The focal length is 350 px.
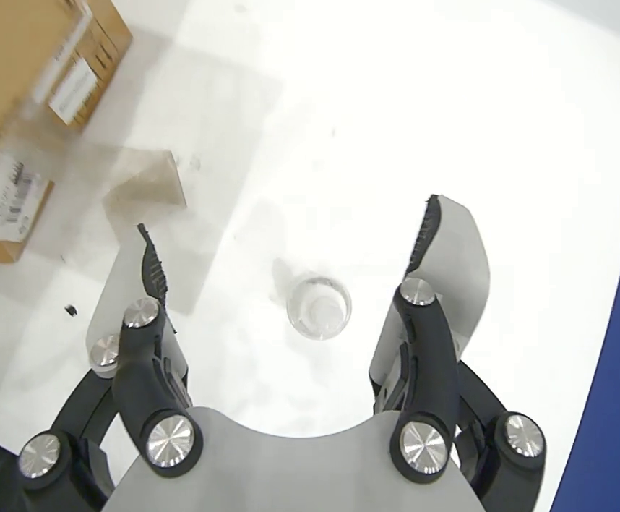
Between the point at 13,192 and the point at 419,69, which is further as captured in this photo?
the point at 419,69

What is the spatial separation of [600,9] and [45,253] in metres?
1.751

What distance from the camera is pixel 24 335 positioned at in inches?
11.45

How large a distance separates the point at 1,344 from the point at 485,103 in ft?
1.583

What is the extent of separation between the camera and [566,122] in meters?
0.323

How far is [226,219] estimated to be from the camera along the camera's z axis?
30.3 cm

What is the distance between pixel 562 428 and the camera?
0.311m

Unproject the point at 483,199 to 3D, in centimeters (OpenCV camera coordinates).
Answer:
(16.0, -5.1, 31.5)

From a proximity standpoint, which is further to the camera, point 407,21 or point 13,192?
point 407,21

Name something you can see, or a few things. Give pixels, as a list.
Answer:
- small clear cup (319, 308)

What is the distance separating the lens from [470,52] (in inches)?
12.60

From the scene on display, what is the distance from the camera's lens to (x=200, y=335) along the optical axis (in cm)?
29.9

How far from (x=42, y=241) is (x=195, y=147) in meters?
0.151

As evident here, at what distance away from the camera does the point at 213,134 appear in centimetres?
30.5

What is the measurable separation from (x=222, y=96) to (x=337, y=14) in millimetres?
144

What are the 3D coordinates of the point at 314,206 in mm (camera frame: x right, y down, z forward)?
(1, -43, 307)

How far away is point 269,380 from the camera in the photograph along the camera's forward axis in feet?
0.984
